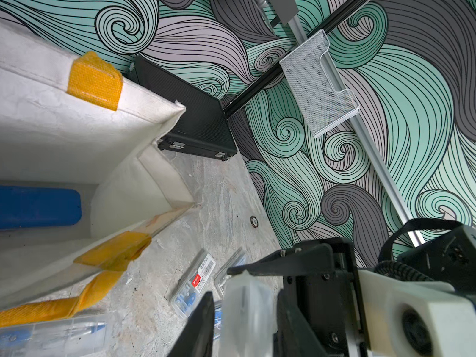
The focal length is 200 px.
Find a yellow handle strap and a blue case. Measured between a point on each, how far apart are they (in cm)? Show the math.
Yellow handle strap: pixel (42, 308), depth: about 19.4 cm
Blue case: pixel (20, 208), depth: about 24.0 cm
Gap across the image: about 11.3 cm
Depth gap = 24.0 - 19.4 = 4.6 cm
Total distance = sqrt(gap across the image^2 + depth gap^2) = sqrt(11.3^2 + 4.6^2) = 12.2 cm
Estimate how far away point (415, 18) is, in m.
0.565
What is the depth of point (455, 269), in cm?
15.4
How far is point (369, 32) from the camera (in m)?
0.621
